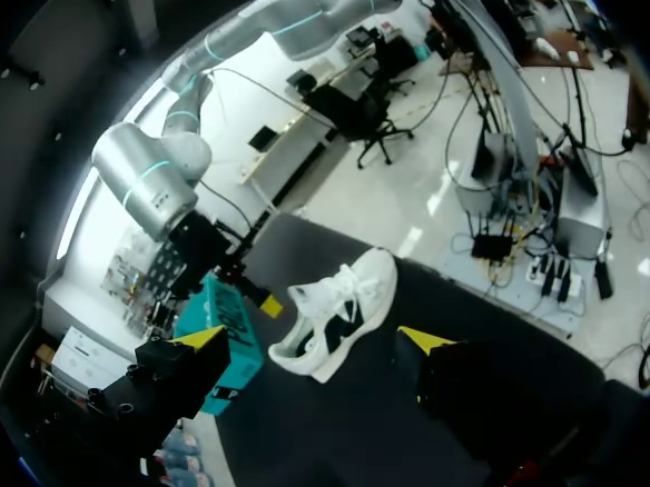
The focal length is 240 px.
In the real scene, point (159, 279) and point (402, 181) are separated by 305 cm, point to point.
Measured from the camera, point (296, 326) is 43 cm away.
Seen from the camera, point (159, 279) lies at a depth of 251 cm.
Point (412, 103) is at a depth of 237 cm.
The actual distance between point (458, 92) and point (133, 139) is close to 285 cm.
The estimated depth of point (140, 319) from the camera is 270 cm.
